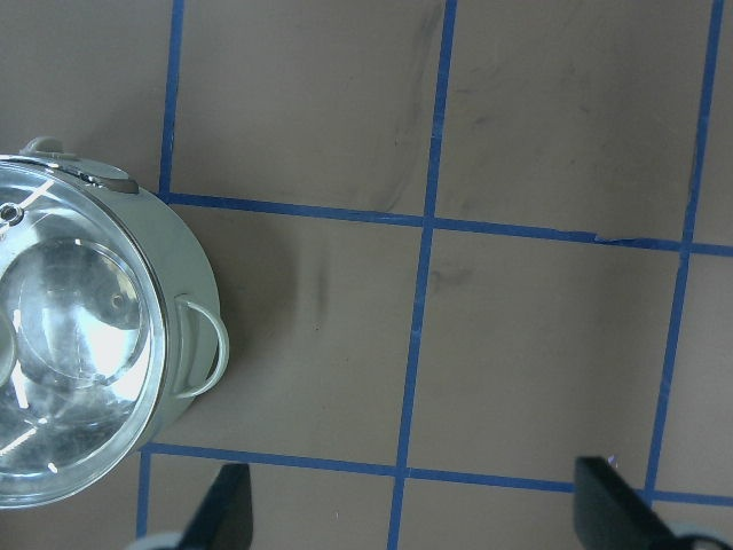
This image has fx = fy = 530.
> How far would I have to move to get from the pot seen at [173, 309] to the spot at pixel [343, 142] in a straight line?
About 0.213 m.
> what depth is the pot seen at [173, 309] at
I'd estimate 0.365 m.
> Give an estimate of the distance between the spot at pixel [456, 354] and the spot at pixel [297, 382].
Somewhere around 0.151 m.
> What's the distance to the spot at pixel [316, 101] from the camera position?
I'd say 0.475 m.
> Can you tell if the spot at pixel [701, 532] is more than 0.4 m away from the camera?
Yes.
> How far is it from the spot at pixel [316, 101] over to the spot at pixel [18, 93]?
About 0.271 m apart.
